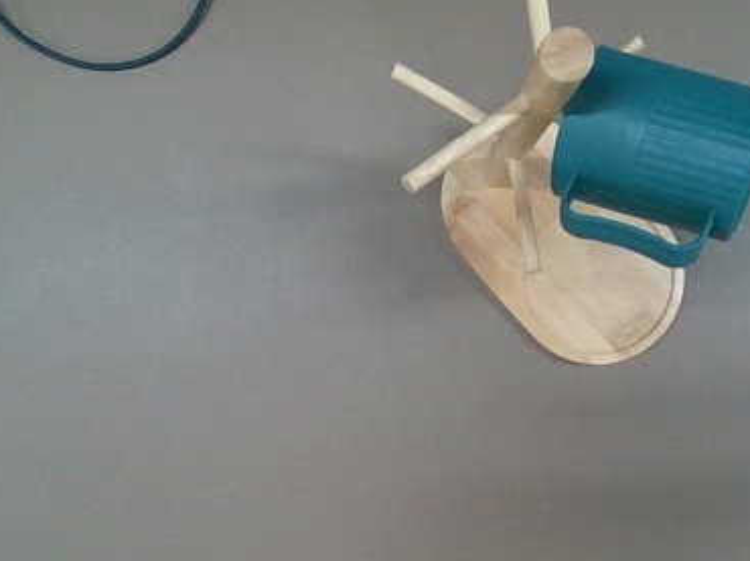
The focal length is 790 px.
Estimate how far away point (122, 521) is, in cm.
64.7
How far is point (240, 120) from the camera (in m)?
0.631
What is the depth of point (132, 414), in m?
0.643
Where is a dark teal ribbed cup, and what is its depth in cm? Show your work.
Location: (665, 144)
Edge pixels: (628, 248), (687, 69)
Size in pixels = sqrt((687 - 628)^2 + (248 - 69)^2) = 188 px
True size: about 9.4 cm
Depth = focal length * true size / size in pixels = 790 * 9.4 / 188 = 39.5 cm
